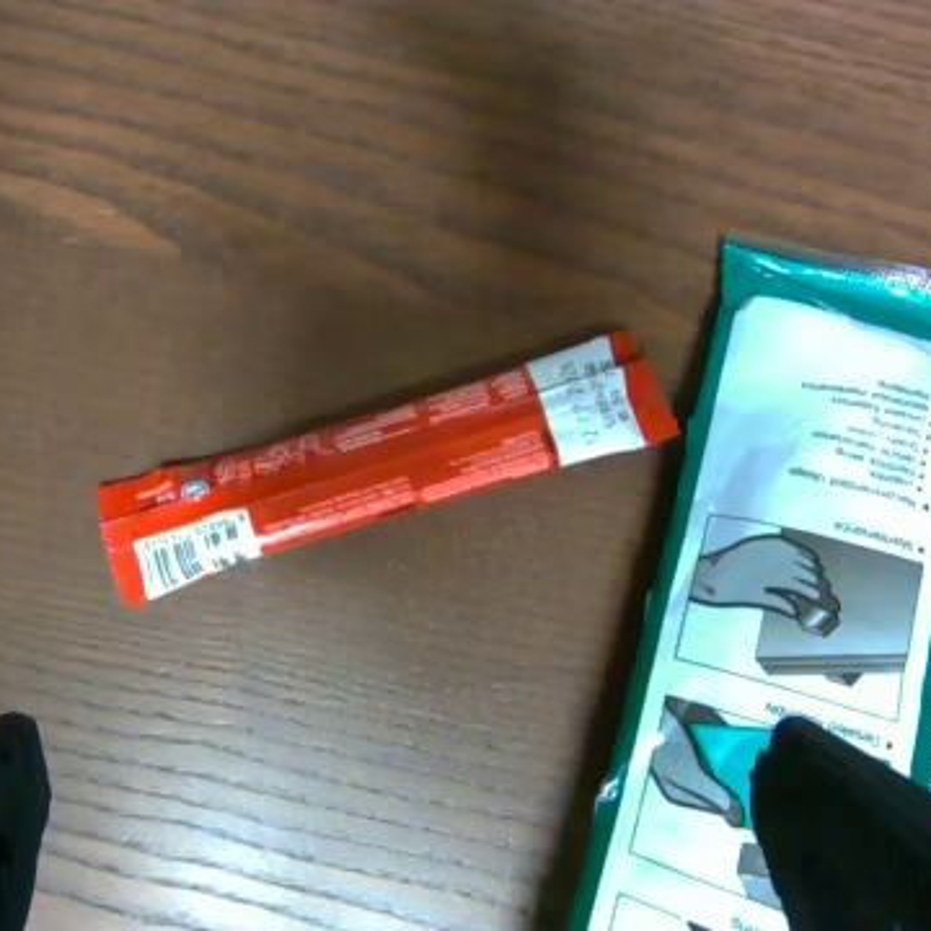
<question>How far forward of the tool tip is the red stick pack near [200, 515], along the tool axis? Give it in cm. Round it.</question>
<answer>The red stick pack near [200, 515]: 13 centimetres.</answer>
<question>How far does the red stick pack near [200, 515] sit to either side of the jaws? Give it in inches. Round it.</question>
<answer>About 2 inches left, I think.</answer>
